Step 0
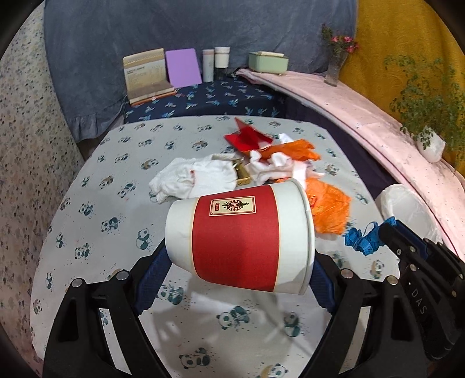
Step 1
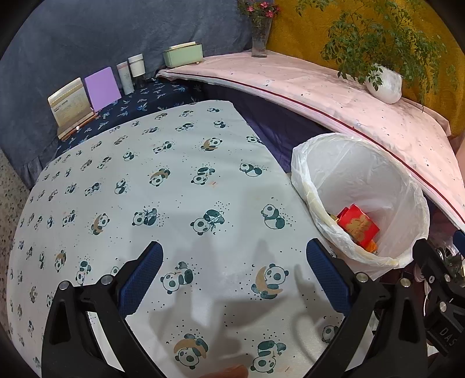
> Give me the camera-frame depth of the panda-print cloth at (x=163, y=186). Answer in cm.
23.5 cm
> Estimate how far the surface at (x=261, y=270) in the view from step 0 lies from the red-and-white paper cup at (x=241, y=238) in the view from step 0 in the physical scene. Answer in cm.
2.2 cm
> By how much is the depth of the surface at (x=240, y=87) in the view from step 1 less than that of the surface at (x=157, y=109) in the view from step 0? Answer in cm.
13.6 cm
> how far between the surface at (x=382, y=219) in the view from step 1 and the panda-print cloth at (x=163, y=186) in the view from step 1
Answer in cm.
41.8 cm
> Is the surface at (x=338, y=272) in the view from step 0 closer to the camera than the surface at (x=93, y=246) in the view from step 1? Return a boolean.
True
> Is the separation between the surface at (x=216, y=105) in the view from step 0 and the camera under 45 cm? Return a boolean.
False
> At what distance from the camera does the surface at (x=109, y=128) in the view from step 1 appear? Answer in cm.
49.8 cm
